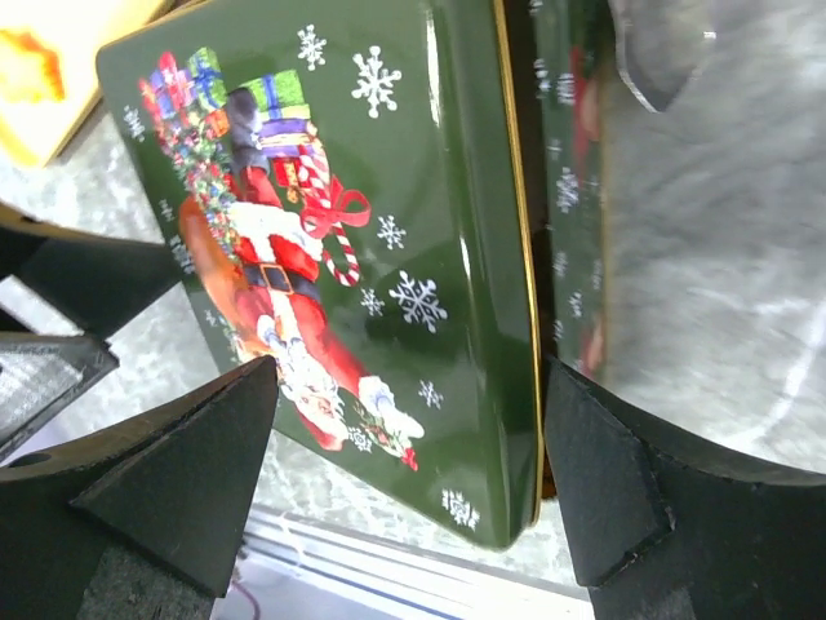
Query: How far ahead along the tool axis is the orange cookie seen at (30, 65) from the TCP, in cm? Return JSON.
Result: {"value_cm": 21}
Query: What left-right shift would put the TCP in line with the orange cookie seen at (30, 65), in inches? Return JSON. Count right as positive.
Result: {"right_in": -9}
